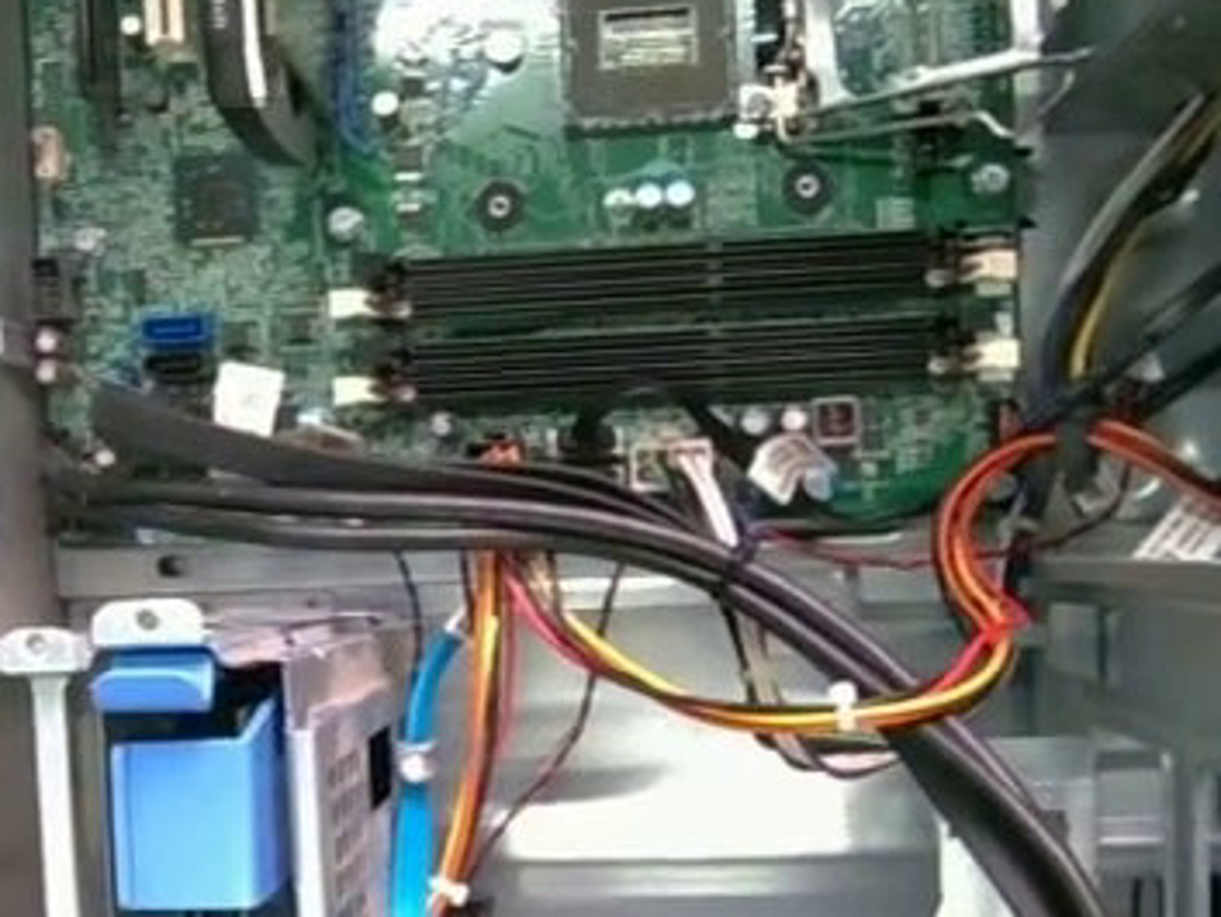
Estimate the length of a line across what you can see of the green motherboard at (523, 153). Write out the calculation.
True size ~ 24.2 cm
Endpoints: (32, 153), (1015, 153)
Size in pixels = 1015 - 32 = 983 px
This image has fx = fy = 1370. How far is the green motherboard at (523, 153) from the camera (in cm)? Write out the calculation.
Depth = focal length * true size / size in pixels = 1370 * 24.2 / 983 = 33.7 cm
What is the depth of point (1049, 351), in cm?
31.6
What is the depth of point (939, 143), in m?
0.32
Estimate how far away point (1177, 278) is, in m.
0.33
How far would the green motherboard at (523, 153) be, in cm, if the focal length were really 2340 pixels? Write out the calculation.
Depth = focal length * true size / size in pixels = 2340 * 24.2 / 983 = 57.6 cm
